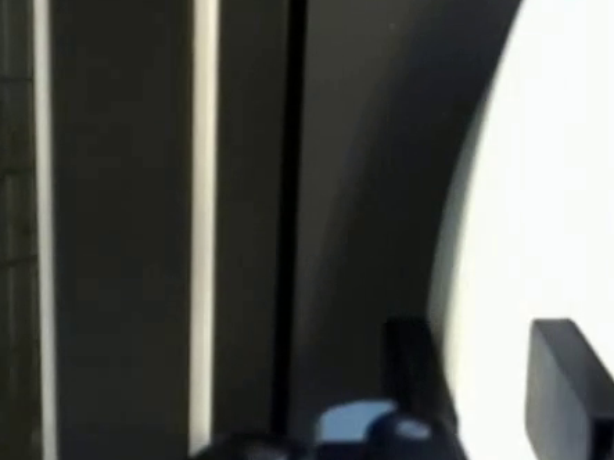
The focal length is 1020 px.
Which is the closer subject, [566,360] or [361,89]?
[566,360]

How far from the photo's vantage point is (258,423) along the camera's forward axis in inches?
7.11

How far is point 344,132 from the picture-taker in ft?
0.63

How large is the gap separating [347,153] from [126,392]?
62mm

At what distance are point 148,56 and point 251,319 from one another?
0.160 ft

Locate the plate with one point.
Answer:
(570,162)

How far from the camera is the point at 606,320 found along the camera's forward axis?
29.5cm

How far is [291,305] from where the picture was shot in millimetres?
185

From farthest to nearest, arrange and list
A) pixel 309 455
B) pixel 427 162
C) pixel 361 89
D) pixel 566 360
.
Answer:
pixel 427 162
pixel 361 89
pixel 566 360
pixel 309 455

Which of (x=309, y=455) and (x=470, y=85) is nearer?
(x=309, y=455)

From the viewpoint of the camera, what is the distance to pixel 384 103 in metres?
0.20

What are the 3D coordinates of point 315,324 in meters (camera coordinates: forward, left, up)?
(0.193, -0.002, -0.018)

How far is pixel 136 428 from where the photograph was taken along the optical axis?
0.17 m

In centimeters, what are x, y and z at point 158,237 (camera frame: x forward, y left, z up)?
(16.1, 2.3, -0.1)

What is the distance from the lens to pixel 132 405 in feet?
0.55

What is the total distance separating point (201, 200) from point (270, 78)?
0.088ft

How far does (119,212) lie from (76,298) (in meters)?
0.02

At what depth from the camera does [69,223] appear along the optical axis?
0.17m
